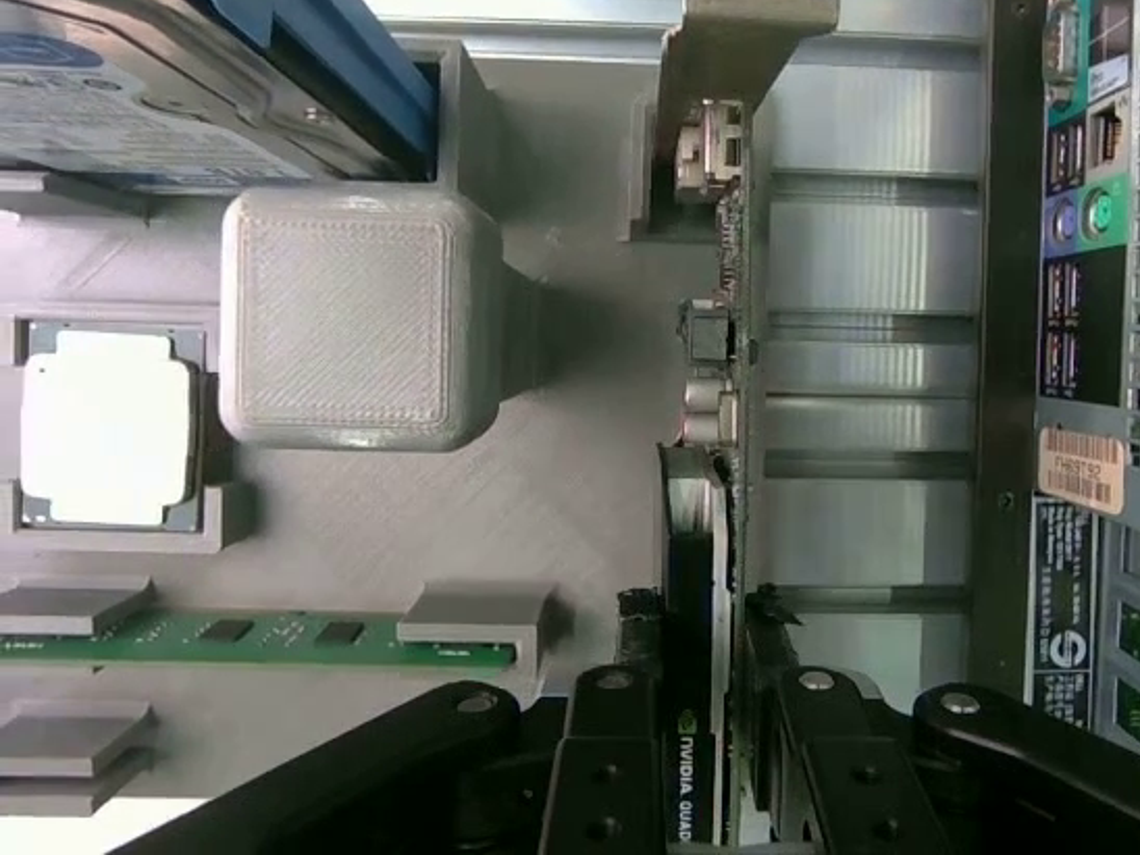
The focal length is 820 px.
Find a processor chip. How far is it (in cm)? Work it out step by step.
Position in the image: (105, 435)
Edge pixels: (110, 333), (110, 525)
Apparent span = 525 - 333 = 192 px
Actual span ≈ 5.0 cm
Distance = focal length · actual span / apparent span = 820 · 5.0 / 192 = 21.4 cm
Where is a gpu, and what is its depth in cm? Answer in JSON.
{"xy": [704, 543], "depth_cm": 14.2}
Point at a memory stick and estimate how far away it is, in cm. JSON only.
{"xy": [250, 635], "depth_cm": 21.2}
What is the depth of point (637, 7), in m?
0.232
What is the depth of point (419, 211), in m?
0.088
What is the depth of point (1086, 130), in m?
0.200
